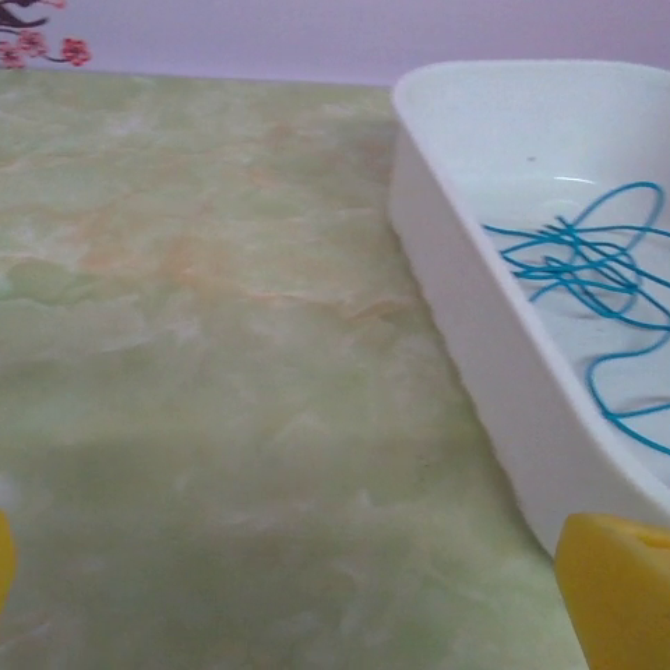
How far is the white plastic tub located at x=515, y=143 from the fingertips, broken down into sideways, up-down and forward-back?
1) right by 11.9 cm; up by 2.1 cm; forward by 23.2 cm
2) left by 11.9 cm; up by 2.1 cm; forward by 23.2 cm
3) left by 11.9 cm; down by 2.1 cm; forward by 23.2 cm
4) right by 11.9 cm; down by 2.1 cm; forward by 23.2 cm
1
